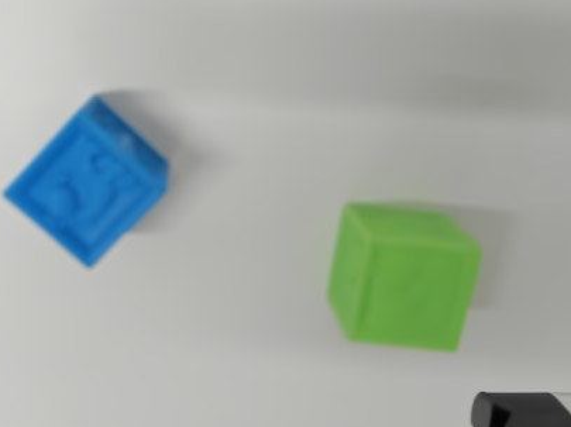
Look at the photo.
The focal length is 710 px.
Q: How wide is the blue cube at (97, 178), for grasping purposes?
[A] 6.7 cm
[B] 9.6 cm
A: [A] 6.7 cm
Q: how wide would u say the green cube at (405, 269) is
[A] 3.4 cm
[B] 7.1 cm
A: [B] 7.1 cm
